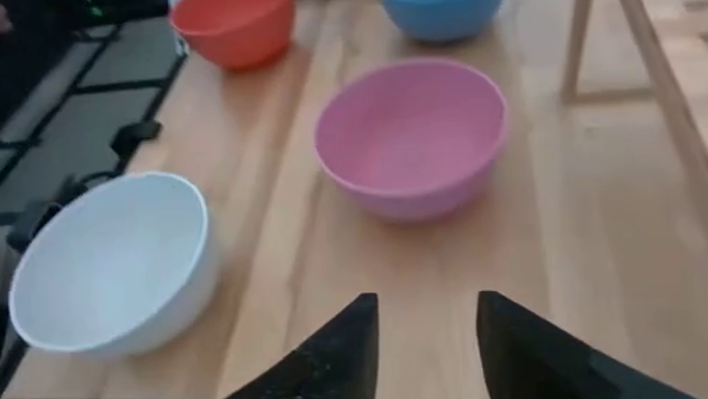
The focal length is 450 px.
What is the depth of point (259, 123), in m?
0.49
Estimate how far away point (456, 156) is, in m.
0.40
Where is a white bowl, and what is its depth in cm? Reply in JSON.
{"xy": [118, 270], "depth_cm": 37.6}
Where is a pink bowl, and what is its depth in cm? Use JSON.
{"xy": [410, 133], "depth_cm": 41.1}
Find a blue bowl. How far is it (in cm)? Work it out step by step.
Position in the image: (441, 7)
Endpoints: (385, 9), (497, 9)
Apparent size = 497 − 385 = 112 px
Real size ≈ 11.4 cm
Distance from the camera = focal length × real size / apparent size = 450 × 11.4 / 112 = 45.8 cm
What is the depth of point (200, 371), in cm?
33.4
